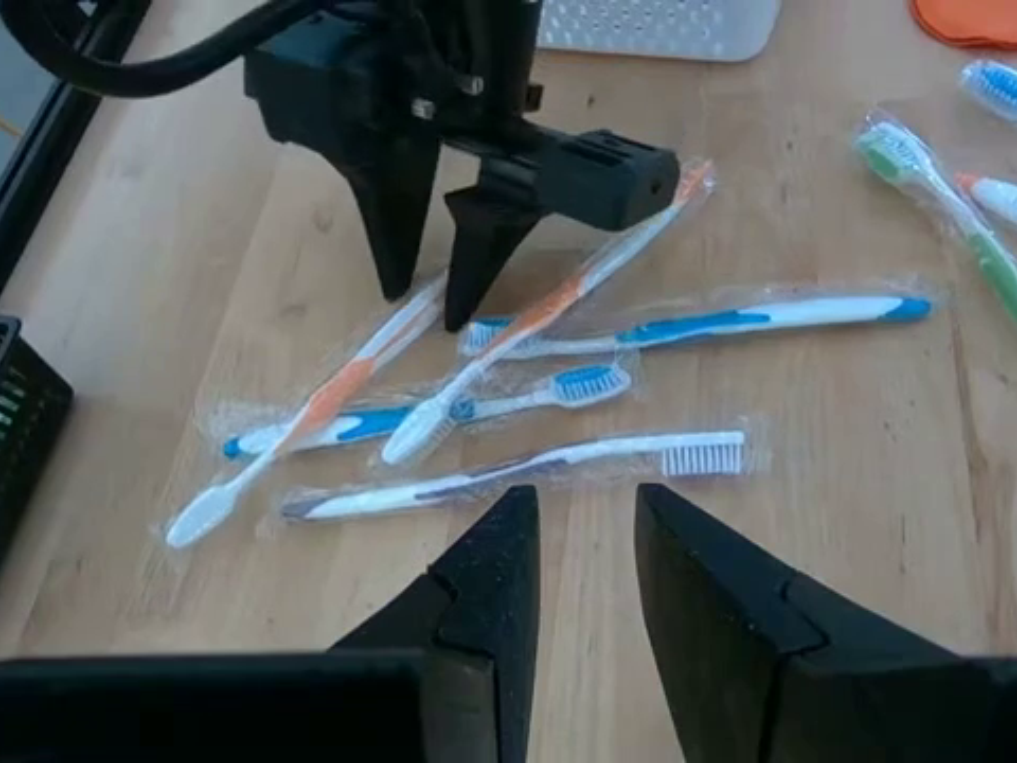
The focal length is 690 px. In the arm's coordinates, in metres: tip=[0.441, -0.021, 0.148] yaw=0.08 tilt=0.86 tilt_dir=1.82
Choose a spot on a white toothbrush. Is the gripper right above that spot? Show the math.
White toothbrush: at (513, 469)
Going straight down, the gripper lands at: (633, 644)
Offset right in the picture ≈ -0.042 m
Offset up in the picture ≈ 0.067 m
Picture right, in the arm's axes = (cos(yaw), sin(yaw)) = (cos(0.08), sin(0.08)) = (0.997, 0.080)
Picture up, in the arm's axes = (-sin(yaw), cos(yaw)) = (-0.080, 0.997)
Move = offset right * picture right + offset up * picture up = -0.042 * (0.997, 0.080) + 0.067 * (-0.080, 0.997) = (-0.047, 0.063) m
New position = tip + move = (0.441, -0.021) + (-0.047, 0.063) = (0.394, 0.042) m
Length of the move = sqrt((-0.047)^2 + 0.063^2) = 0.079 m
Lined up (within 0.02 m)? 0.079 >= 0.02, so no
